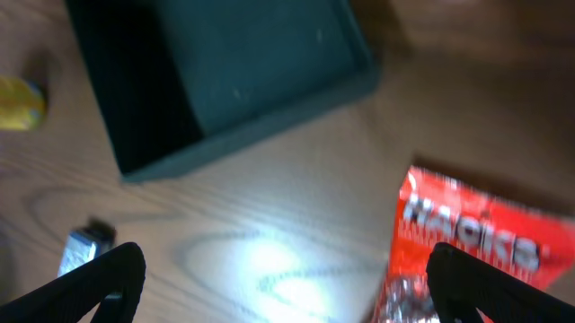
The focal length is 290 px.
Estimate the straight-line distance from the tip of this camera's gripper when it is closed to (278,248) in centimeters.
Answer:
17.8

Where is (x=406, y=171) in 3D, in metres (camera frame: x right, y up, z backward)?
(0.100, -0.010, -0.239)

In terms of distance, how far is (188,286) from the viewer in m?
0.291

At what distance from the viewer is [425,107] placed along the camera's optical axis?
9.27 inches

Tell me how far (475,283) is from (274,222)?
205 mm

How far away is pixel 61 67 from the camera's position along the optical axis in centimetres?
32.9

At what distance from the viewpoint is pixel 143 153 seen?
240mm

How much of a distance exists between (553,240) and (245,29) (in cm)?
28.8

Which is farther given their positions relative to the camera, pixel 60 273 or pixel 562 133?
pixel 60 273

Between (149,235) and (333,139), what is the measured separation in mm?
212

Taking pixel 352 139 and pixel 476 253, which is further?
pixel 352 139

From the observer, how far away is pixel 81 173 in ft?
1.059

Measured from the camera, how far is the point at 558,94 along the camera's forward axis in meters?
0.213

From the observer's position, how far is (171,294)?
295mm

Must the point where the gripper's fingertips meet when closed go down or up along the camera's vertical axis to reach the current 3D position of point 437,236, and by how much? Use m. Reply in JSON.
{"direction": "down", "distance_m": 0.021}

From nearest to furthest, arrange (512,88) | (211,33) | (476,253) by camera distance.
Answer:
(476,253), (512,88), (211,33)

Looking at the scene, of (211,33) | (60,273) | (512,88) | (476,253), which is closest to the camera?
(476,253)

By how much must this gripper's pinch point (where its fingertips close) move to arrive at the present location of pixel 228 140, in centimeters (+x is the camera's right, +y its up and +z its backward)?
(-4.0, 4.9, -11.4)

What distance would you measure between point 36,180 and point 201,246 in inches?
8.87

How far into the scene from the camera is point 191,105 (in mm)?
283

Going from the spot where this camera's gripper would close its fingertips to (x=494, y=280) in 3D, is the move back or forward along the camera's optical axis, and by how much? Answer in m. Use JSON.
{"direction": "back", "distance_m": 0.027}

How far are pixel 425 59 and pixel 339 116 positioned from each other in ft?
0.269

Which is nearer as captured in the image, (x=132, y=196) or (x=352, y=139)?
(x=352, y=139)

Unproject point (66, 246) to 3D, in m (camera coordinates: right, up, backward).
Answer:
(-0.227, -0.090, -0.300)

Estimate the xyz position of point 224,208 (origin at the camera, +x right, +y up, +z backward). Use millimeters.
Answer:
(-58, -47, -280)

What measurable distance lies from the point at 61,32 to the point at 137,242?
0.833 ft

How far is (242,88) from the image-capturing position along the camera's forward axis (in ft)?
0.888
